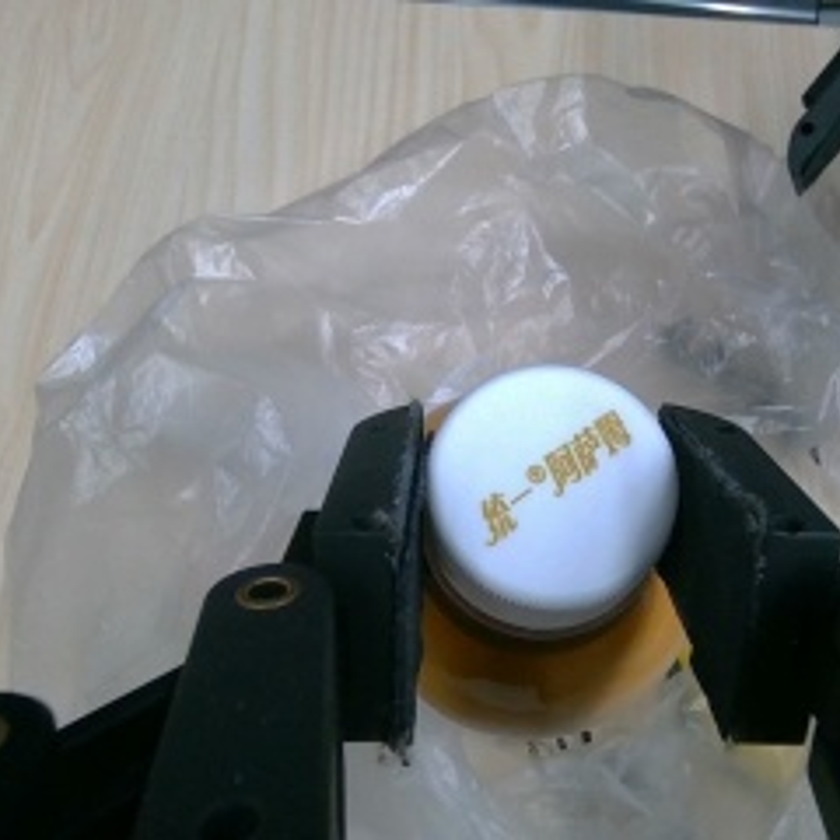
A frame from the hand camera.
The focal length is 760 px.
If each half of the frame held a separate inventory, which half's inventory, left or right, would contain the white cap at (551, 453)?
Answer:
Right.
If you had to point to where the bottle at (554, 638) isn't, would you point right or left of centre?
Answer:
Left.
